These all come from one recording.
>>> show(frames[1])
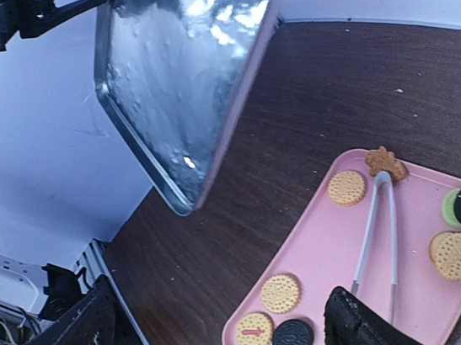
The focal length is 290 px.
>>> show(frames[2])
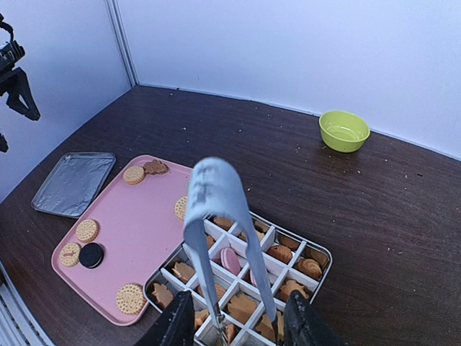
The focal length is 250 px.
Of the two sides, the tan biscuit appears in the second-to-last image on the right.
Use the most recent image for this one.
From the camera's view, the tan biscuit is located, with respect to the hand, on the left.
